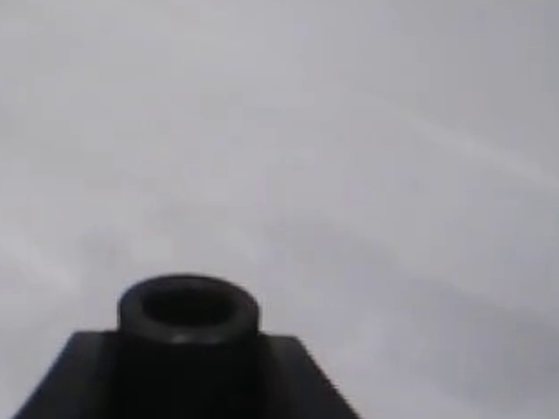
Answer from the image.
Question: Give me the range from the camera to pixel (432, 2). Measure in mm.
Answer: 680

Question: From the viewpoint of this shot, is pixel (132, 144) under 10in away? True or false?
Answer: False.

